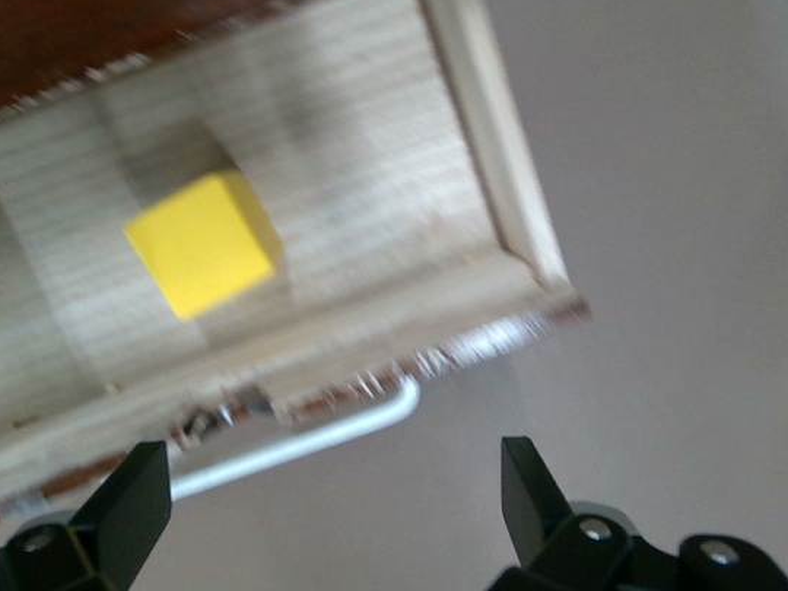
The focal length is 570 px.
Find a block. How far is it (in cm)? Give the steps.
Location: (209, 244)
Edges: (178, 192), (235, 294)
Span in the image = sqrt((235 - 178)^2 + (294 - 192)^2) = 117 px
Actual span ≈ 5.0 cm
Depth = focal length * actual span / span in the image = 570 * 5.0 / 117 = 24.4 cm
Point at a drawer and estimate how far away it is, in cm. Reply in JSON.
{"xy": [361, 105], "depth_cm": 28.5}
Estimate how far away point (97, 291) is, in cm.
29.5
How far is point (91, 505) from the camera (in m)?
0.116
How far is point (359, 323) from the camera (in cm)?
27.9
